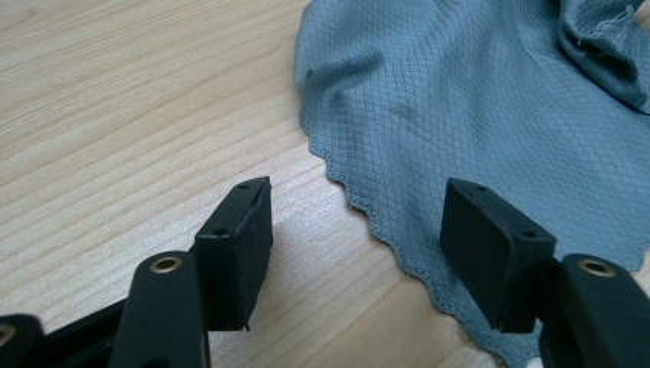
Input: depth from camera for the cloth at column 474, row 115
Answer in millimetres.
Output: About 134 millimetres from the camera.
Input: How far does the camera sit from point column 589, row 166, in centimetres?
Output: About 12.3 centimetres from the camera.
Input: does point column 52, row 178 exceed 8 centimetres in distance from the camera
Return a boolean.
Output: true
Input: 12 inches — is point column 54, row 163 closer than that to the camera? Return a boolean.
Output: true
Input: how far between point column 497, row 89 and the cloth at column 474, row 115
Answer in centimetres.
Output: Around 2.0 centimetres, point to point.
